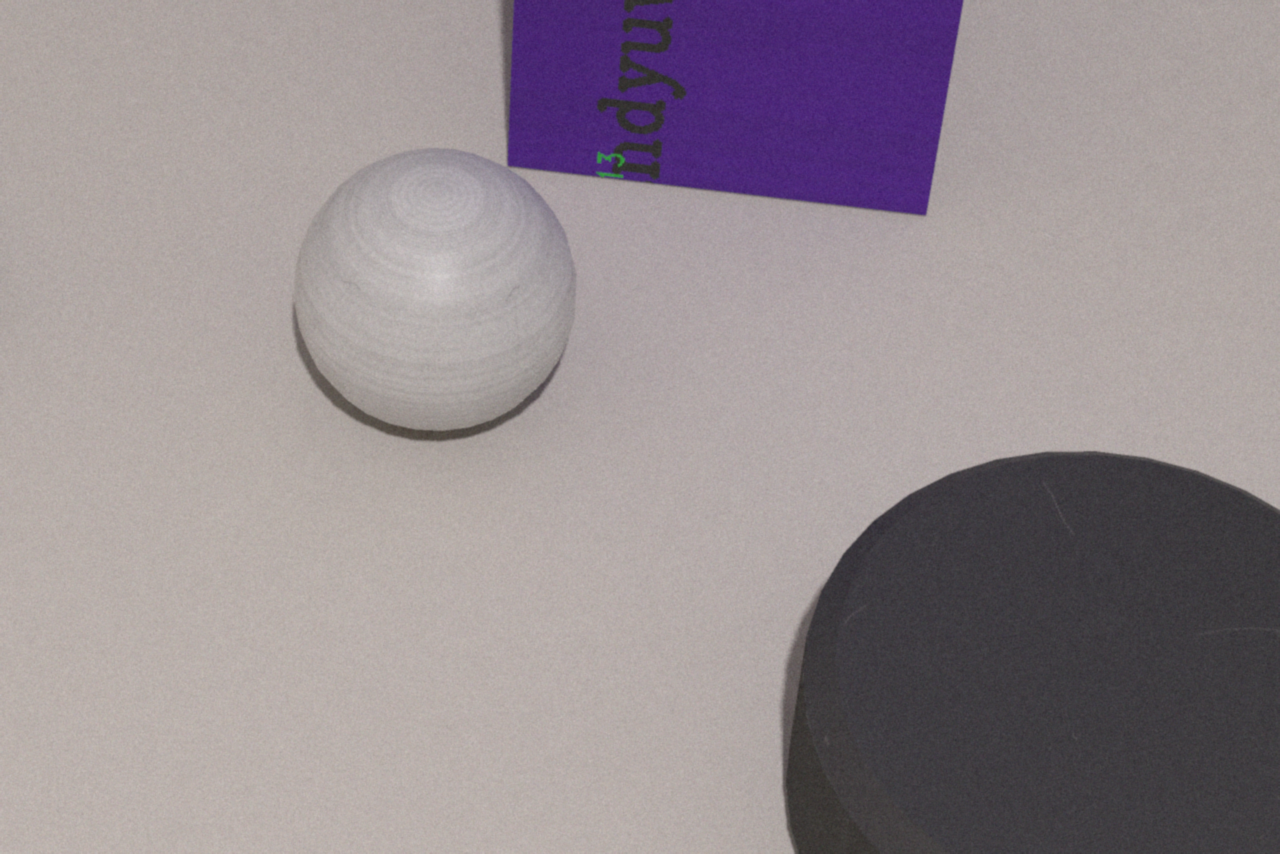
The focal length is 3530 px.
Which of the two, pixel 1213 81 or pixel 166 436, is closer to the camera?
pixel 166 436

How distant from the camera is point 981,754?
46.9 cm

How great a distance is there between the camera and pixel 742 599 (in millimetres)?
527

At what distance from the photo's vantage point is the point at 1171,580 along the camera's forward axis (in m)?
0.490

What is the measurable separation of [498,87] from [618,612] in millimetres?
111

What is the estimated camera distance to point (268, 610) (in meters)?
0.521

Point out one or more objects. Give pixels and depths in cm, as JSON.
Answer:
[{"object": "ball", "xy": [435, 289], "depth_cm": 51.3}]

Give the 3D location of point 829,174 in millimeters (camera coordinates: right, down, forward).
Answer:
(31, -41, 574)

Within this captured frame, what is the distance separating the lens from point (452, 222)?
51.6 cm

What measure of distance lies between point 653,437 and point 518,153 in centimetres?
6.0

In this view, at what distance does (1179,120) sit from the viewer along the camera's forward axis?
59.7 centimetres

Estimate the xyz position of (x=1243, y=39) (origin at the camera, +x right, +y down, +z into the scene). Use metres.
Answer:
(0.105, -0.067, 0.611)

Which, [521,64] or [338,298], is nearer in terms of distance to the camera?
[338,298]

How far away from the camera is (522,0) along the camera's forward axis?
1.810 ft

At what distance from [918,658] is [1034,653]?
0.016 meters

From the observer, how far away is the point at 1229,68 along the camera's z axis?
60.6 cm

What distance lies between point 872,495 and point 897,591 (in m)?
0.057

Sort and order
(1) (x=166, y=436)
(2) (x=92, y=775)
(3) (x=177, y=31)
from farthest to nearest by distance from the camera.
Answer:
(3) (x=177, y=31)
(1) (x=166, y=436)
(2) (x=92, y=775)
